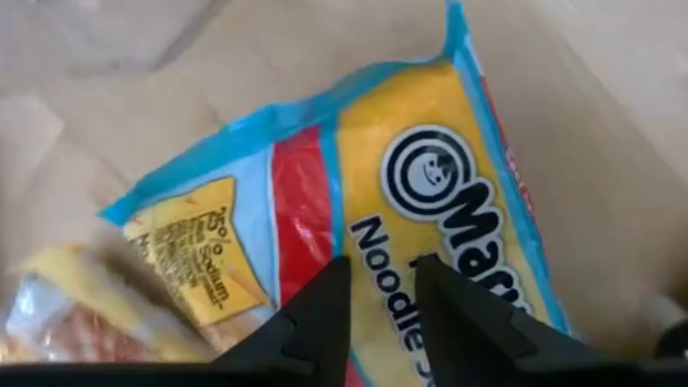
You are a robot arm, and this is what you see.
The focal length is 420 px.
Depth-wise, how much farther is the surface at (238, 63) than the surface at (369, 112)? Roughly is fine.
40 millimetres
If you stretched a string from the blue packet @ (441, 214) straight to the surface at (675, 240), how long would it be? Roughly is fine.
89 millimetres
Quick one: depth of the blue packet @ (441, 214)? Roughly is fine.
99 millimetres
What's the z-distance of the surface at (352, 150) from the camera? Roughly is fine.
98 millimetres
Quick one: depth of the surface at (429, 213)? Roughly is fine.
99 millimetres
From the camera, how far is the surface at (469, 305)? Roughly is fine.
74 millimetres
